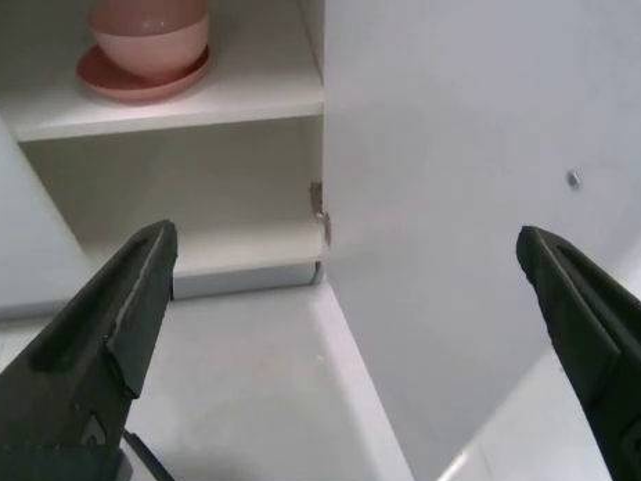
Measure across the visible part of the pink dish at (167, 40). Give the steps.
Physical size ~ 12.3 cm
Edges: (96, 40), (206, 40)
Apparent size = 206 - 96 = 110 px
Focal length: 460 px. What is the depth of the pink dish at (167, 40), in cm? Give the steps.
Distance from the camera = focal length * physical size / apparent size = 460 * 12.3 / 110 = 51.4 cm
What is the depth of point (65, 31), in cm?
65.0
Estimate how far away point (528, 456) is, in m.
0.674
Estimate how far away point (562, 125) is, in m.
0.205
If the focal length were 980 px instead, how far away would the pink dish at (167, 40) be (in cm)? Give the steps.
Distance from the camera = focal length * physical size / apparent size = 980 * 12.3 / 110 = 109.6 cm
